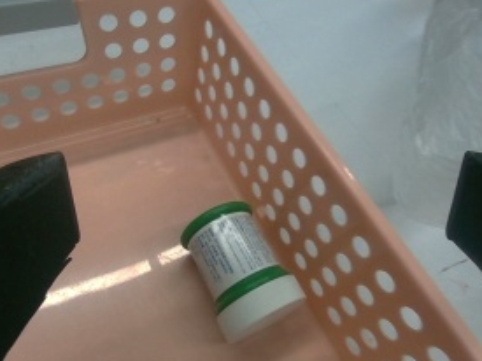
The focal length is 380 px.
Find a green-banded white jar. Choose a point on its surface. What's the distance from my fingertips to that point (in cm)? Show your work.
Where the fingertips would meet: pixel (260, 173), depth ~ 10.8 cm
Green-banded white jar: pixel (246, 270), depth ~ 16.3 cm
Ahead = object depth - fingertip depth = 16.3 - 10.8 = 5.5 cm
Right of the fingertips ~ -0.4 cm
Down from the fingertips ~ 3.9 cm
Distance = sqrt(ahead**2 + right**2 + down**2) = sqrt(5.5**2 + (-0.4)**2 + 3.9**2) = 6.8 cm
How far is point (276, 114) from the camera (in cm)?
16.8
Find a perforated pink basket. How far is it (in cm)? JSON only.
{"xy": [293, 179], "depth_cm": 17.3}
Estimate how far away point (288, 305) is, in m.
0.161
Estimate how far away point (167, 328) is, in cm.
18.2
